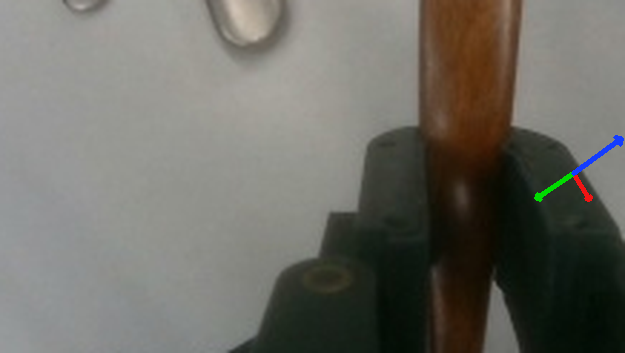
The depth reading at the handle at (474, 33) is 7.8 centimeters.
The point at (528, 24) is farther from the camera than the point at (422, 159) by 5.6 centimeters.
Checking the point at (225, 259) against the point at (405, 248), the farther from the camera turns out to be the point at (225, 259).
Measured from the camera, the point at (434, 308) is 9.3 centimeters away.
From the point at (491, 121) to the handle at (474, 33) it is 1.2 centimeters.
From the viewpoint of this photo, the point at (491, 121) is 8.2 centimeters away.
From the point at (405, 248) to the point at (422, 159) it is 2.0 centimeters.
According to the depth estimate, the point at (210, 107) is 15.7 centimeters from the camera.
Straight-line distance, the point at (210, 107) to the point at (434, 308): 8.6 centimeters.
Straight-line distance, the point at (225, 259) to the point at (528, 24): 9.2 centimeters.
